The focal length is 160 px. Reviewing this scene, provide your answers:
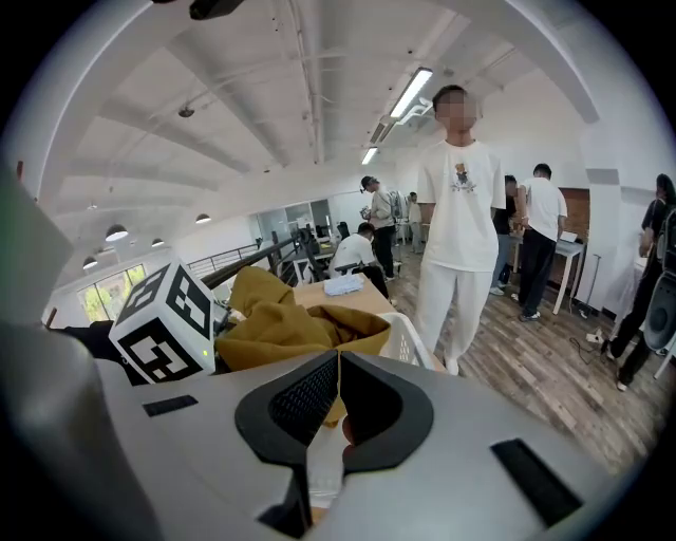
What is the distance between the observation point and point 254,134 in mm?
2429

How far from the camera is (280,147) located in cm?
345.8

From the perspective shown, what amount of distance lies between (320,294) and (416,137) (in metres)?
4.912

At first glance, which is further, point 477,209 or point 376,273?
point 376,273

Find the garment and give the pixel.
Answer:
[281, 322]

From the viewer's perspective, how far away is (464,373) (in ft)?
2.912

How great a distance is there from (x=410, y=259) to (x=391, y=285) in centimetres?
136.3

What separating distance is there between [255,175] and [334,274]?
529.1 cm

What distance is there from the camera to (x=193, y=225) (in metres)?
4.669

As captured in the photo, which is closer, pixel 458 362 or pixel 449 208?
pixel 449 208

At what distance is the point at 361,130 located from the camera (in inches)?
124.52

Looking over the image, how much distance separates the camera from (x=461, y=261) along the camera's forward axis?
620 mm

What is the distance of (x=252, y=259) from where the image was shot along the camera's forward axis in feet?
4.039

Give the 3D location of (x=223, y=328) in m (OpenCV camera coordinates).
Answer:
(-0.136, 0.065, 0.156)

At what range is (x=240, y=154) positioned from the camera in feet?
10.678

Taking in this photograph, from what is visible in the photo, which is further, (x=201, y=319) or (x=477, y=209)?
(x=477, y=209)

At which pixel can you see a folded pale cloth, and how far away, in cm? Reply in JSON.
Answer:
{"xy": [344, 283], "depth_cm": 89.7}

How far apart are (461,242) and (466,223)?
8.7cm

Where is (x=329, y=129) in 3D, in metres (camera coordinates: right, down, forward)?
(-0.255, -3.372, 3.001)
